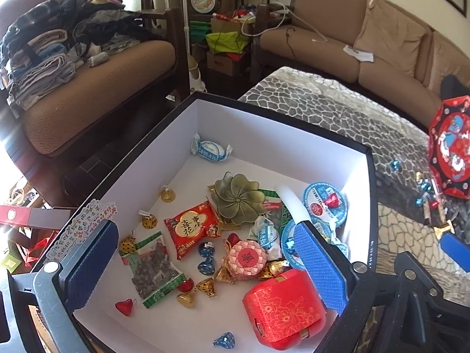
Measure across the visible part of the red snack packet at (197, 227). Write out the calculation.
Physical size ≈ 6.5 cm
Edge pixels: (172, 239), (218, 218)
Size in the image = √((218 - 172)² + (239 - 218)²) = 51 px
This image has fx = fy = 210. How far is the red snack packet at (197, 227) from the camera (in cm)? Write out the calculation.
Distance = focal length × physical size / size in the image = 210 × 6.5 / 51 = 26.8 cm
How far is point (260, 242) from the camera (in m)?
0.243
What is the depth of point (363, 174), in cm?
23.0
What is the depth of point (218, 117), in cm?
33.1
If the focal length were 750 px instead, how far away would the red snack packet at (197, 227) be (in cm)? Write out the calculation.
Distance = focal length × physical size / size in the image = 750 × 6.5 / 51 = 95.6 cm
